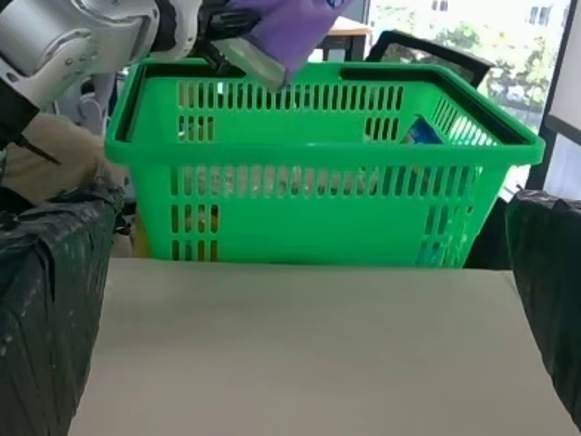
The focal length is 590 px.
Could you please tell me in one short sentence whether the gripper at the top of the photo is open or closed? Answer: The gripper appears to be closed around an item.
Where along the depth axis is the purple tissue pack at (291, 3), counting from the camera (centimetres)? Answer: 48.7
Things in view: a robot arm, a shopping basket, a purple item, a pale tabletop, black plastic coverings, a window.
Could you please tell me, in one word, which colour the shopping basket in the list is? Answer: Green
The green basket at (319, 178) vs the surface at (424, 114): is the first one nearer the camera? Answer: yes
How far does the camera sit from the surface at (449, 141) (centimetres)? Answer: 64.7
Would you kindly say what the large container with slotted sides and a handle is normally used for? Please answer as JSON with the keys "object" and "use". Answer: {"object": "shopping basket", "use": "carrying goods while shopping"}
